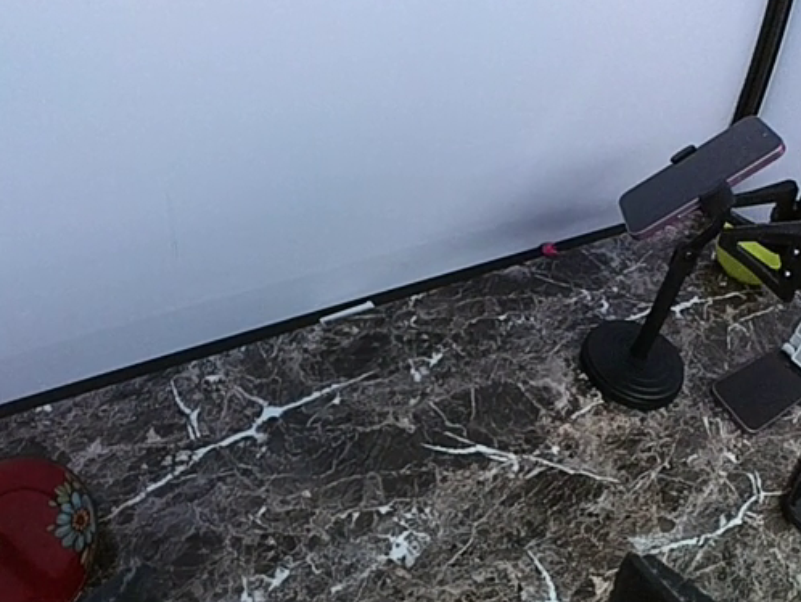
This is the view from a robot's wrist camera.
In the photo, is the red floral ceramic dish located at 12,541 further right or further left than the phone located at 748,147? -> left
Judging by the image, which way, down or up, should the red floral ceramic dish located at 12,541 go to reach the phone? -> up
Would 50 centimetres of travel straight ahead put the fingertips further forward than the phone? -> yes
